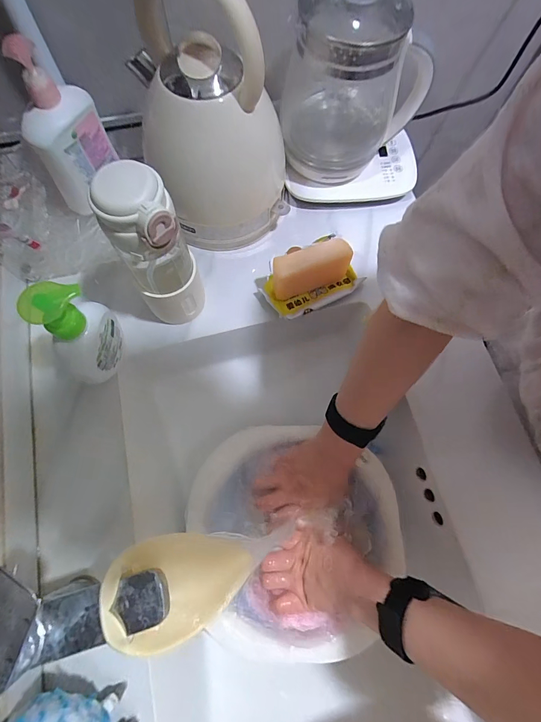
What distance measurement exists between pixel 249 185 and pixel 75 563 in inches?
19.98

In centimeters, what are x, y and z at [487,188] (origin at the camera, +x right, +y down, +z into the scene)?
(13.3, -10.6, 21.8)

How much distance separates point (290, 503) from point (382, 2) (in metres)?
0.602

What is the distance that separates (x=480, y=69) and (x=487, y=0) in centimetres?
12.9

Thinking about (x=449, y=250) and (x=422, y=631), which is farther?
(x=422, y=631)

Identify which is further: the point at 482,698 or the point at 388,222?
the point at 388,222

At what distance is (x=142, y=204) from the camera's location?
297 millimetres

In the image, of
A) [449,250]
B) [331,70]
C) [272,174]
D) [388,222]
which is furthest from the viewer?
[388,222]

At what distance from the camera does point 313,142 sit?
0.494 m

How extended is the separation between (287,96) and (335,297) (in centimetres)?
35.8

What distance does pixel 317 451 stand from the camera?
0.447 meters

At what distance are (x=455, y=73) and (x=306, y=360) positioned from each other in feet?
1.767

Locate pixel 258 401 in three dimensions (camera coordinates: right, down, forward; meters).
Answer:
(-0.019, 0.064, 0.570)

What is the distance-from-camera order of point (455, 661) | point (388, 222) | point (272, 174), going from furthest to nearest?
1. point (388, 222)
2. point (272, 174)
3. point (455, 661)

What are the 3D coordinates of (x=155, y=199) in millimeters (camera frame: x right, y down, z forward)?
(-98, -138, 303)

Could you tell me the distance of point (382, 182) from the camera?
1.792 feet

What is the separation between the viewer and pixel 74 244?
0.510 metres

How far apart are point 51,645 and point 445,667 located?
30.1cm

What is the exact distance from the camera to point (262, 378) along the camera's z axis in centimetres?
55.7

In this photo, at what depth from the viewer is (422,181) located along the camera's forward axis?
2.688ft

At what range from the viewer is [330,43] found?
1.236 feet

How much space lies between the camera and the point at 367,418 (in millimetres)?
385

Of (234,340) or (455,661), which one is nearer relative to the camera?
(455,661)
